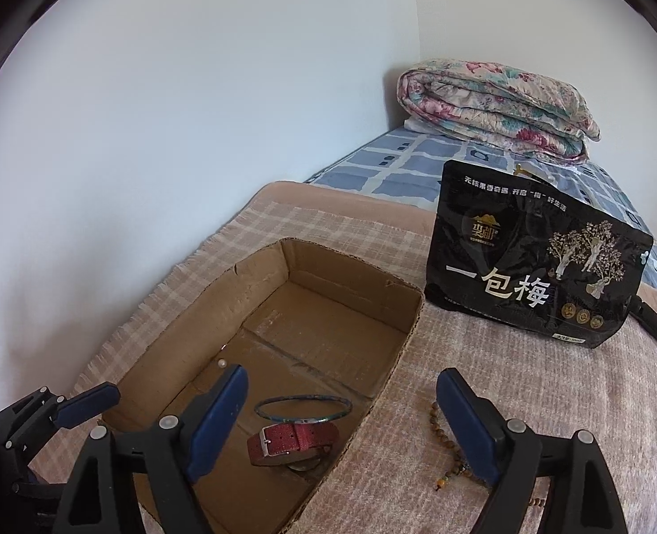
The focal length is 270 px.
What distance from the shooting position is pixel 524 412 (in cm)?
16.8

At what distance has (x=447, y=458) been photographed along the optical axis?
15.8 centimetres

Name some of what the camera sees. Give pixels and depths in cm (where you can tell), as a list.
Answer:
- thin blue bangle (303,409)
- folded floral quilt (491,108): 68.9 cm
- cardboard box (307,339): 25.5 cm
- glossy black snack bag (537,271): 19.9 cm
- red leather strap (292,438): 13.8 cm
- woven blanket (426,516): 12.4 cm

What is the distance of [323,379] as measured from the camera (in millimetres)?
222

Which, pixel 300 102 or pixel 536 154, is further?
pixel 536 154

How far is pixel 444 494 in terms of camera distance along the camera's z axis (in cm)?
13.5

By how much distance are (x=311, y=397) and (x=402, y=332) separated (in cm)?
10.5

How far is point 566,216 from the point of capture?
165 millimetres

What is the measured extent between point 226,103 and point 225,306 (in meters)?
0.34

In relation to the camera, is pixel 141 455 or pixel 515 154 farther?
pixel 515 154

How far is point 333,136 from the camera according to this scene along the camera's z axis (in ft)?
2.17

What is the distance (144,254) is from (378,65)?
0.88 meters

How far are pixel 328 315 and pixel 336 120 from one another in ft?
1.91

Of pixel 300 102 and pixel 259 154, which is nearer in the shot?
pixel 259 154

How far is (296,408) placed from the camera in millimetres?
204

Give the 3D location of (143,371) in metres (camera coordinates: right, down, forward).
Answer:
(-0.163, 0.086, 0.186)

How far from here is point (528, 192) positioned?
17.9 centimetres

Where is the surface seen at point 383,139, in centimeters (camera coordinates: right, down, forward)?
(17.9, -42.7, 83.1)
